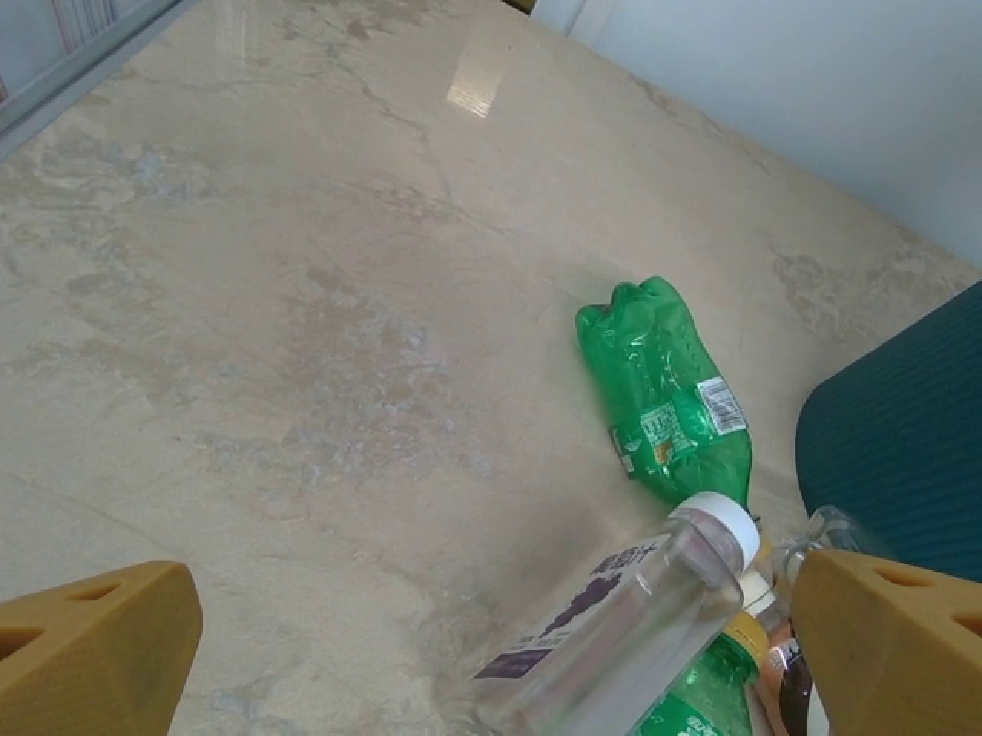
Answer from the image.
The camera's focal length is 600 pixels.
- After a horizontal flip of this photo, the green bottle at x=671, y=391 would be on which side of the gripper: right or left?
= left
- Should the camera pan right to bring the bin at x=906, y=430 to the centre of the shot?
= yes
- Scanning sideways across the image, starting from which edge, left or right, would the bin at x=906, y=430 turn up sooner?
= right
